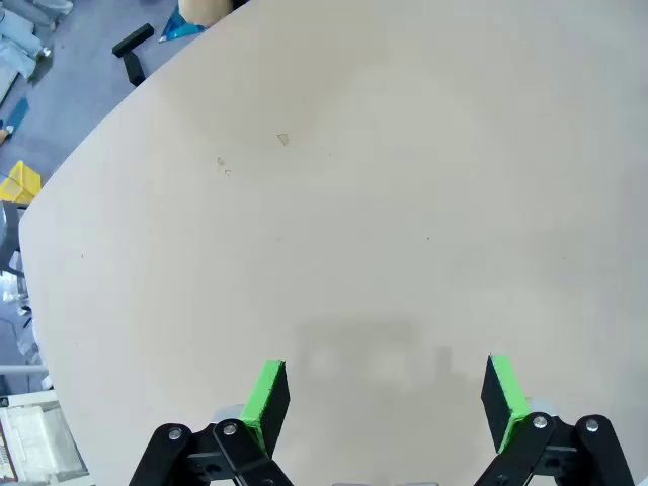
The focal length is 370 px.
| viewer distance to the surface at (369, 315) (m) | 0.24 |
| the surface at (586, 246) z distance from camera (m) | 0.20 |
| distance camera to the surface at (112, 243) (m) | 0.31 |
| depth reading for the surface at (228, 274) (m) | 0.27 |
| range the surface at (386, 294) to the surface at (228, 274) (m) | 0.12 |
| farther of the surface at (175, 34) and the surface at (386, 294) | surface at (175, 34) |
| the surface at (369, 315) → the surface at (586, 246) length (m) | 0.16 |
